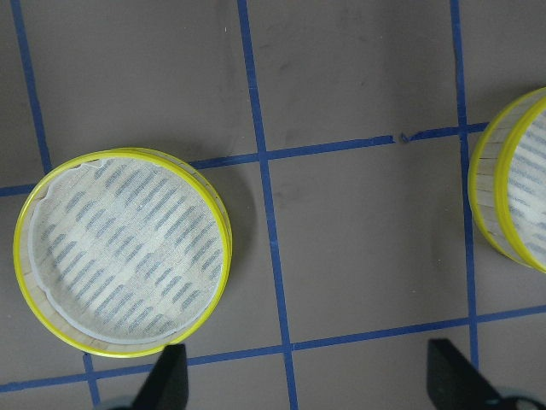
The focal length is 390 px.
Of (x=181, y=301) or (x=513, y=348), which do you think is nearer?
(x=181, y=301)

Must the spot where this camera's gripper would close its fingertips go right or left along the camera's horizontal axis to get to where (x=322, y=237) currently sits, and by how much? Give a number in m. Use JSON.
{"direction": "right", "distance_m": 0.043}

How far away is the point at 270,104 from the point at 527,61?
1.000ft

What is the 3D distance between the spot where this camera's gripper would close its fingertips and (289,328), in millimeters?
343

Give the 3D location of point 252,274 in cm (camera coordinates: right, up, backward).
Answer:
(-3.0, -8.7, -47.6)

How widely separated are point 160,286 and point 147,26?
28.8 cm

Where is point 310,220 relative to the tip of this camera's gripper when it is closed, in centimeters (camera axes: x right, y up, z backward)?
(2.7, 3.8, -31.1)

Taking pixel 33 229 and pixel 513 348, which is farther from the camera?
pixel 513 348

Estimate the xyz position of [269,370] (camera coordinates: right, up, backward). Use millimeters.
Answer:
(-11, -211, -496)

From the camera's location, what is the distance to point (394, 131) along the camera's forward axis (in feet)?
1.510

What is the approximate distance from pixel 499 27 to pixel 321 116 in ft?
0.748

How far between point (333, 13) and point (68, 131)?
32.4cm

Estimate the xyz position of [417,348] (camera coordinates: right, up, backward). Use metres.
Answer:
(0.178, -0.186, -0.502)

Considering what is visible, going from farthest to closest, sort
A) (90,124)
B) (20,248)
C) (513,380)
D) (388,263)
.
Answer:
(513,380), (388,263), (90,124), (20,248)

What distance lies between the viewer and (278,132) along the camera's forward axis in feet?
1.488

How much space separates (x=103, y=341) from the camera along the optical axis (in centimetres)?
43.9

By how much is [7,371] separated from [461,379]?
1.808 ft

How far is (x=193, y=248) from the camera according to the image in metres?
0.441

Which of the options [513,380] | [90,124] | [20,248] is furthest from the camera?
[513,380]

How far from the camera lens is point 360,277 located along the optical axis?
0.484m

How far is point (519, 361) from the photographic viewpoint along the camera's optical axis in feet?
1.681

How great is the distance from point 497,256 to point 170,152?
418 millimetres

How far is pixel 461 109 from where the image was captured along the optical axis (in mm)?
461

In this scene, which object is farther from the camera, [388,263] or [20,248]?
[388,263]

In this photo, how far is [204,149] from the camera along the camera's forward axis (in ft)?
1.481

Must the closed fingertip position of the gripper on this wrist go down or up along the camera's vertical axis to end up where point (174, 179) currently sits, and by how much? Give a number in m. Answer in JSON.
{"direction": "up", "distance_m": 0.085}

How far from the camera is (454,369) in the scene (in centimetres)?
12.3
